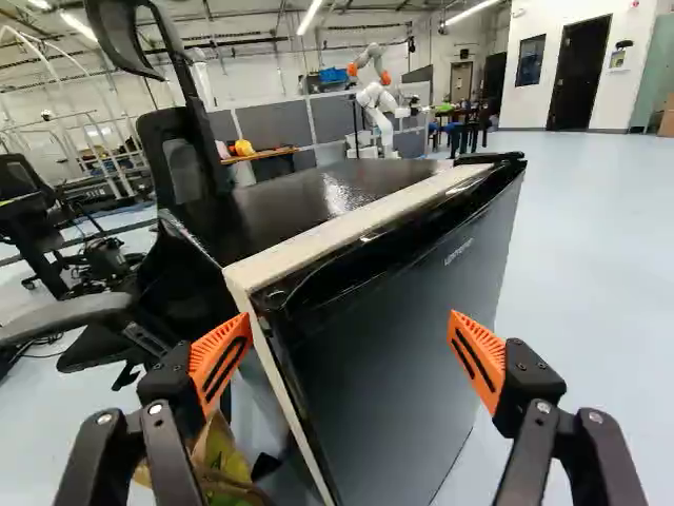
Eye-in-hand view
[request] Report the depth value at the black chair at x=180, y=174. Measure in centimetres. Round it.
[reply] It's roughly 58 centimetres from the lens.
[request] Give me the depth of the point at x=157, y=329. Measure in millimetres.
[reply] Maybe 576 millimetres.
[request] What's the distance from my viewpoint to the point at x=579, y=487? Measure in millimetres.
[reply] The camera is 90 millimetres from the point at x=579, y=487.
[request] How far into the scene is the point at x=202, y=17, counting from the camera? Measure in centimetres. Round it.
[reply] Depth: 523 centimetres.
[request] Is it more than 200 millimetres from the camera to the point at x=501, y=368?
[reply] no
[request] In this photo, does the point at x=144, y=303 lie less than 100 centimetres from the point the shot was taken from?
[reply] yes
